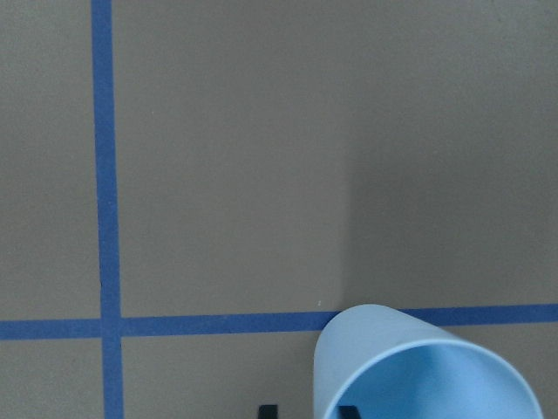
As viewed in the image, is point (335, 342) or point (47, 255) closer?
point (335, 342)

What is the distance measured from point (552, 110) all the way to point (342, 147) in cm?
11.4

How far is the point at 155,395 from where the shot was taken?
0.211 metres

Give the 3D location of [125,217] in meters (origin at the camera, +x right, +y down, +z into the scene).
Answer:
(-0.078, 0.003, 0.206)

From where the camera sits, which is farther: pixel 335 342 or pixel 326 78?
pixel 326 78

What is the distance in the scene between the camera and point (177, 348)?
0.690ft

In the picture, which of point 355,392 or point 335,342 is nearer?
point 335,342

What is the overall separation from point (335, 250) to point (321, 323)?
3.9cm

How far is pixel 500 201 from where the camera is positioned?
0.701ft

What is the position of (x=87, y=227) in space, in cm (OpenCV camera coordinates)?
(-9.7, 0.8, 20.5)

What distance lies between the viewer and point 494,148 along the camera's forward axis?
212 millimetres

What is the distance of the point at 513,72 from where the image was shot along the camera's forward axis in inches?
8.30

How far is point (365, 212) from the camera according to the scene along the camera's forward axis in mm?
211

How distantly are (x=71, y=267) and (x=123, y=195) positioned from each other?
0.148ft

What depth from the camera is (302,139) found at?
20.7 centimetres

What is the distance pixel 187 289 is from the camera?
0.209 metres

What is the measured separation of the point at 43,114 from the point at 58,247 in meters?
0.067

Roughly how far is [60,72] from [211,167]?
8.8 centimetres

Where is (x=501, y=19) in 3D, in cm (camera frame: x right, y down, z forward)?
(11.6, -9.9, 20.9)

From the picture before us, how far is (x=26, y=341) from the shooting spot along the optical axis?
206 mm

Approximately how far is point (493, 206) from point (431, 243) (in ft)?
0.126
